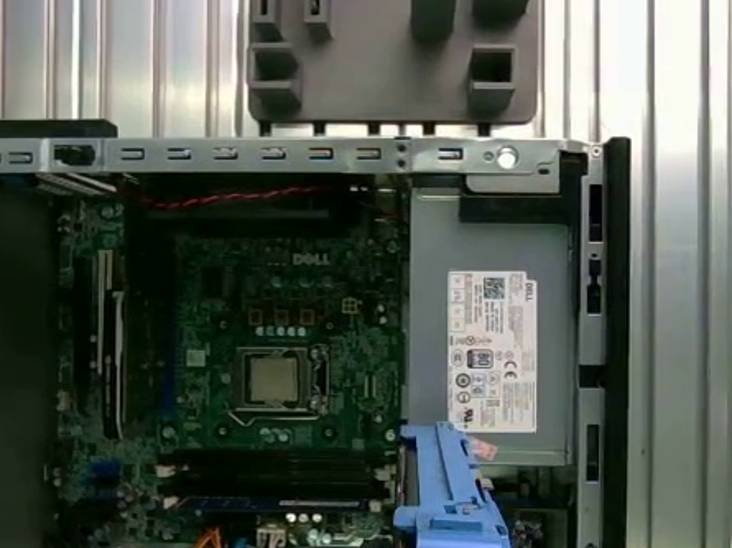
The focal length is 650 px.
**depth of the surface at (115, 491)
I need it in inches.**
Around 18.1 inches.

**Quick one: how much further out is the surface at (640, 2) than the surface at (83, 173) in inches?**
My estimate is 6.0 inches.

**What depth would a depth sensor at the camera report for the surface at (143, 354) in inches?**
Its depth is about 16.4 inches.

